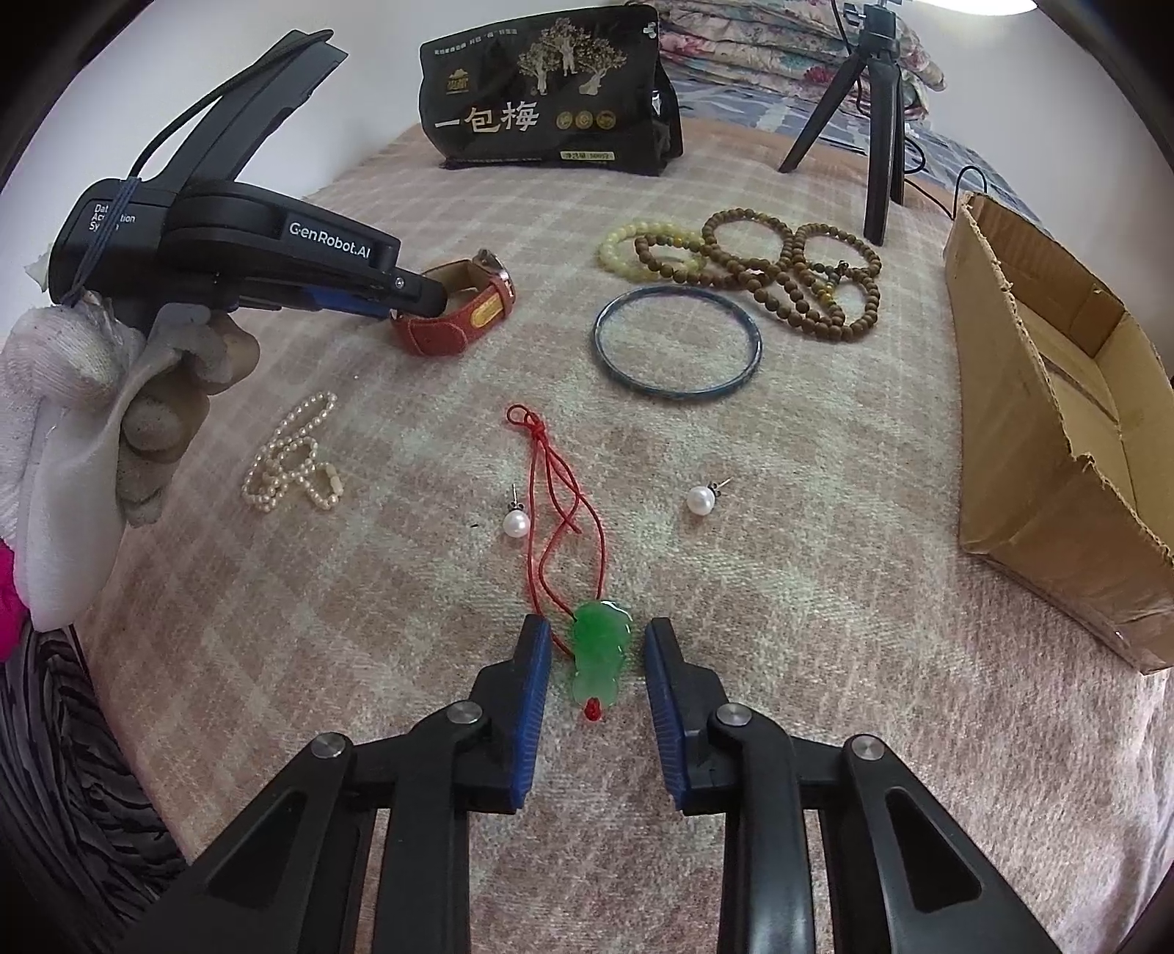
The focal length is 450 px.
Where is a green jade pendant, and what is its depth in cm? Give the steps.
Location: (601, 630)
Edge pixels: (574, 661), (624, 661)
Size in the image = 624 − 574 = 50 px
Actual size ≈ 1.4 cm
Depth = focal length × actual size / size in the image = 450 × 1.4 / 50 = 12.6 cm
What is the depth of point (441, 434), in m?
0.162
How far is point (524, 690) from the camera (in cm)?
8.7
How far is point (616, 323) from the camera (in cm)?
18.2
